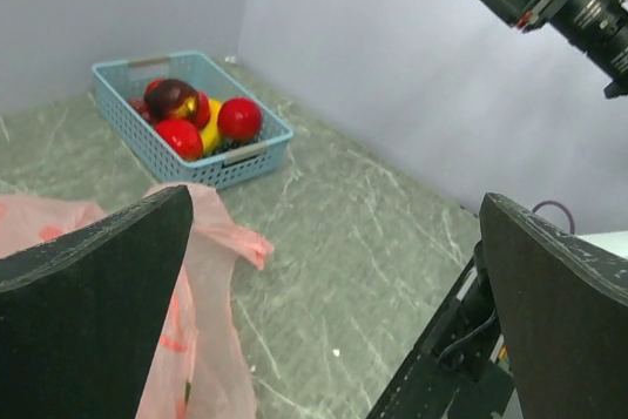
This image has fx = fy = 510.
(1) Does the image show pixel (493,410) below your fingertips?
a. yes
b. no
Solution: a
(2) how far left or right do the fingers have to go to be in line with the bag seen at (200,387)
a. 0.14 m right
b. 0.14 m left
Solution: b
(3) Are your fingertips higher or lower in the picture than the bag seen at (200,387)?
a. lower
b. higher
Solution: b
